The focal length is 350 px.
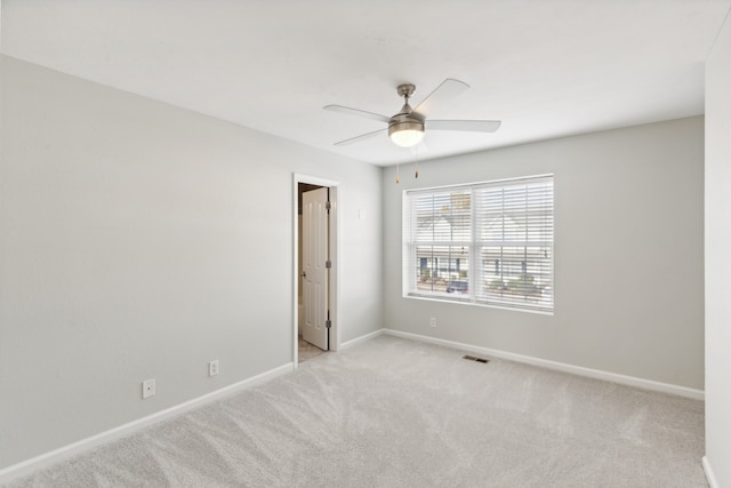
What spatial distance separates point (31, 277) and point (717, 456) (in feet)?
13.2

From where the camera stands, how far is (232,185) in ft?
10.4

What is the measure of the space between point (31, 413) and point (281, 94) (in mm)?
2572

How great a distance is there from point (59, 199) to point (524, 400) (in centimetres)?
376

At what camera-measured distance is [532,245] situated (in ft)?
12.8

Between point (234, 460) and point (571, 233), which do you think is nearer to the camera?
point (234, 460)

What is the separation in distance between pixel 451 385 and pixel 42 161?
3.55 meters

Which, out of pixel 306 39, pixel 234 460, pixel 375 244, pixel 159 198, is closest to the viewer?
pixel 306 39

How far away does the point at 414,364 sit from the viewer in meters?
3.89

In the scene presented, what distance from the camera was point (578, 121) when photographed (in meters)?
3.14

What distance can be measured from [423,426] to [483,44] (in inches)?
100

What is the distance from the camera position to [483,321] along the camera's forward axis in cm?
420

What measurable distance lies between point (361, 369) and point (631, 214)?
3030 millimetres

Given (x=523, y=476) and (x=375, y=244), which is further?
(x=375, y=244)

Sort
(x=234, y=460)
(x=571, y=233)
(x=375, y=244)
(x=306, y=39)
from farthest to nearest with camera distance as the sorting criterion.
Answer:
(x=375, y=244)
(x=571, y=233)
(x=234, y=460)
(x=306, y=39)

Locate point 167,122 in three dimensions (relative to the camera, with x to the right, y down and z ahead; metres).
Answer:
(-1.54, -0.94, 2.73)

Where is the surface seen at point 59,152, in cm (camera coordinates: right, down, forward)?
(-193, -58, 221)

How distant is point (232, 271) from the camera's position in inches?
126

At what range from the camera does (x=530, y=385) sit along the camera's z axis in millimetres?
3312

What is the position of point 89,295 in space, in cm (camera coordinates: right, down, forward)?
(-184, 34, 234)

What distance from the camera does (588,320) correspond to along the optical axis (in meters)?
3.52

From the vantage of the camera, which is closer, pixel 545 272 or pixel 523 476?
pixel 523 476

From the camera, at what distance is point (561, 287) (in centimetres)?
368
